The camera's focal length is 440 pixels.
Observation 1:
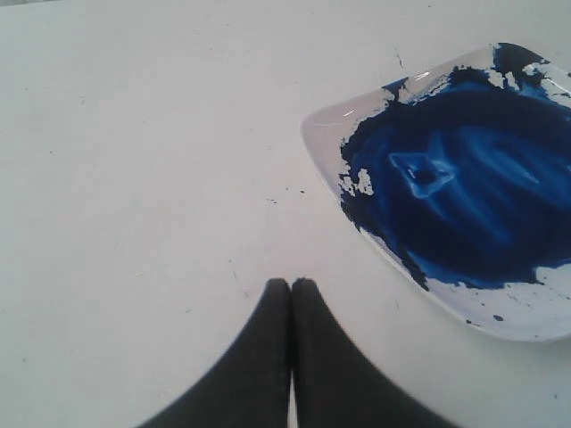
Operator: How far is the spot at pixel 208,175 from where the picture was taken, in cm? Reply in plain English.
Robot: 35.2 centimetres.
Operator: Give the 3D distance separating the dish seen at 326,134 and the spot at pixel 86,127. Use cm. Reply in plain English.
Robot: Around 22.8 centimetres.
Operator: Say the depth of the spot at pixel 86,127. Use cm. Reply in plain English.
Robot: It's roughly 41.6 centimetres from the lens.
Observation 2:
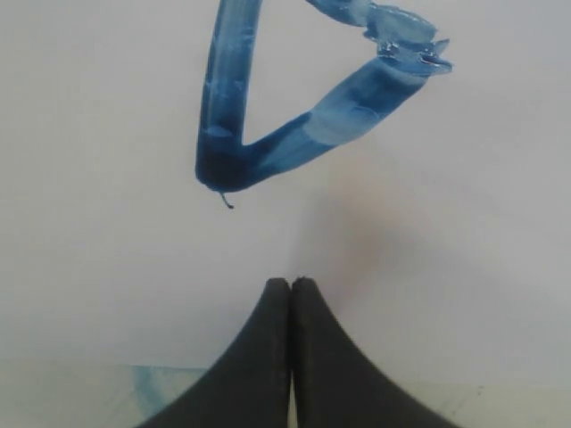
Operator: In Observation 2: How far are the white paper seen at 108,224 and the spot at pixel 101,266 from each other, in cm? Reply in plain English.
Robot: Roughly 1.4 centimetres.
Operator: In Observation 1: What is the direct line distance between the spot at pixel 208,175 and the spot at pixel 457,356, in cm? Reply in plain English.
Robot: Around 21.7 centimetres.
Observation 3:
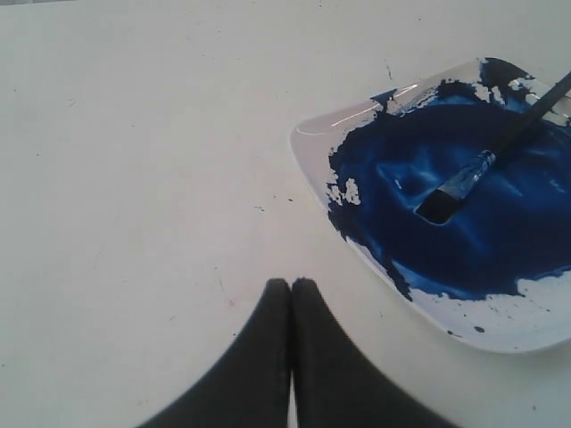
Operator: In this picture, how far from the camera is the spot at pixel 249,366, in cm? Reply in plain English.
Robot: The spot at pixel 249,366 sits about 7.6 centimetres away.
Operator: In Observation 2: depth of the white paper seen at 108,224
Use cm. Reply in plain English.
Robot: The white paper seen at 108,224 sits about 14.6 centimetres away.
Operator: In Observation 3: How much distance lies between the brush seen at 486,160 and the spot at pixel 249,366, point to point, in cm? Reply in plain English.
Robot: 29.9 centimetres or so.
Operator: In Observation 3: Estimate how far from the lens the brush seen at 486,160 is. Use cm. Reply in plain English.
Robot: It's about 32.6 centimetres away.
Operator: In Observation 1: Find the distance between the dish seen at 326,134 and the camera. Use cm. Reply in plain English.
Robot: 35.5 centimetres or so.
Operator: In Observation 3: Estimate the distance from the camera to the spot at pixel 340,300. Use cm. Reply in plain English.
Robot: It's 26.8 centimetres away.
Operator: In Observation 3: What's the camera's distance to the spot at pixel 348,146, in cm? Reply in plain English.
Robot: The depth is 36.5 centimetres.
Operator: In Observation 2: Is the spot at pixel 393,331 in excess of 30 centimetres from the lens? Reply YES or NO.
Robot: NO.
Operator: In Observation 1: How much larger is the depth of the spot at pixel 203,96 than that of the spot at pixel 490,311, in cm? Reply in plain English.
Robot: Around 20.0 centimetres deeper.
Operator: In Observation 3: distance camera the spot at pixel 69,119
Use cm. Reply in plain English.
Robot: Around 42.8 centimetres.
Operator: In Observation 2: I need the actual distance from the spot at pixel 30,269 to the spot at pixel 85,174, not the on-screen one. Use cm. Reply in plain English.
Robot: About 3.5 centimetres.
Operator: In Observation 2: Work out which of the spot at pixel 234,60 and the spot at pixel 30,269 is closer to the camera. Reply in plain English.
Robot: The closer one is the spot at pixel 30,269.
